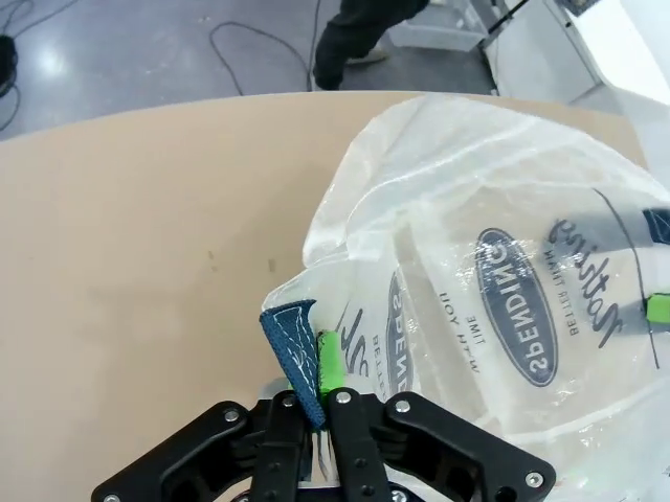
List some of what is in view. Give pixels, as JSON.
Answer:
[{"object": "oval logo", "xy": [515, 307]}]

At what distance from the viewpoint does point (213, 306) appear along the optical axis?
1.098 ft

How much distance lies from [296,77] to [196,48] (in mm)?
451

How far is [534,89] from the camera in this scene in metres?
1.47

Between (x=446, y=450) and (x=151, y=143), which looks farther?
(x=151, y=143)

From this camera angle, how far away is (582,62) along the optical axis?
1177 millimetres

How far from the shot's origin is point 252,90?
4.378ft

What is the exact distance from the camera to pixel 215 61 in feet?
4.31

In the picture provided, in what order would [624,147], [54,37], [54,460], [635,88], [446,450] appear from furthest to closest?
[54,37]
[635,88]
[624,147]
[54,460]
[446,450]

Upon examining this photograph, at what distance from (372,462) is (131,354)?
11.89 inches

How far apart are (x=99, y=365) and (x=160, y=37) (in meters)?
1.56

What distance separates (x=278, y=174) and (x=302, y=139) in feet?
0.16

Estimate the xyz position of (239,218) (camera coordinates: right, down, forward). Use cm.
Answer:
(-10.0, -5.1, 35.5)

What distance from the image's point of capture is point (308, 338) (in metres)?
0.12

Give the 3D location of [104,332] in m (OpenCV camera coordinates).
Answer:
(-0.221, 0.057, 0.300)

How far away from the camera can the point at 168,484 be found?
76 mm

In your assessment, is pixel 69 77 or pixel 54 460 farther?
pixel 69 77

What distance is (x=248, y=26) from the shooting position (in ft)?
4.54
